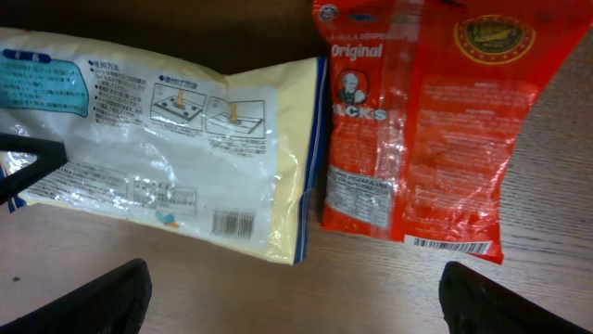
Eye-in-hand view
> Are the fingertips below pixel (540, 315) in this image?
no
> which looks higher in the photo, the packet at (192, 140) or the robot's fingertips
the packet at (192, 140)
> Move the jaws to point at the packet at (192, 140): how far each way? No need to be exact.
0.06 m to the left, 0.01 m up
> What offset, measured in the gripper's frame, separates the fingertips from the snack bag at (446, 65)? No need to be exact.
0.06 m to the right, 0.06 m up, 0.06 m forward
